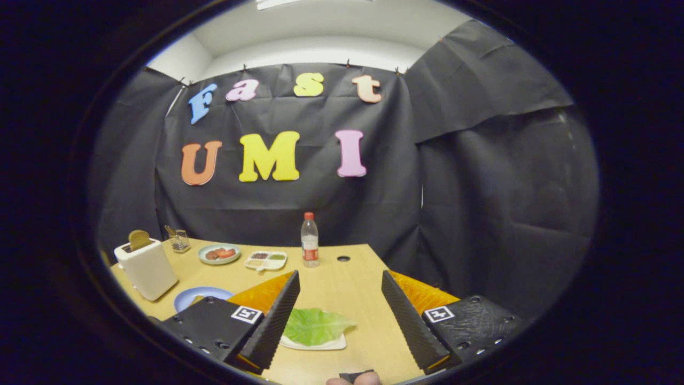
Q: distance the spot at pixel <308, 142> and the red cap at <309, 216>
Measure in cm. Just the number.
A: 55.7
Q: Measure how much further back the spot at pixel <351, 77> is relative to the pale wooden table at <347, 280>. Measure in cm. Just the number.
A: 47.4
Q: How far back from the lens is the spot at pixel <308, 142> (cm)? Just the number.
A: 93.1
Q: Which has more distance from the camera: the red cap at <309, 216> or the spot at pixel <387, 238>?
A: spot at pixel <387, 238>
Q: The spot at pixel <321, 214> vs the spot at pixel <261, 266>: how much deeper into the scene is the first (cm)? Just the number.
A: 43.4
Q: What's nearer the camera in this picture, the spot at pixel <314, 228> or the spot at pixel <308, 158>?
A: spot at pixel <314, 228>
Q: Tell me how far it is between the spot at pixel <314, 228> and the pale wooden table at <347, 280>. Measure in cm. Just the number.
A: 24.0
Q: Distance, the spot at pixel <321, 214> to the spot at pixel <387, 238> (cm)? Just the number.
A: 43.7
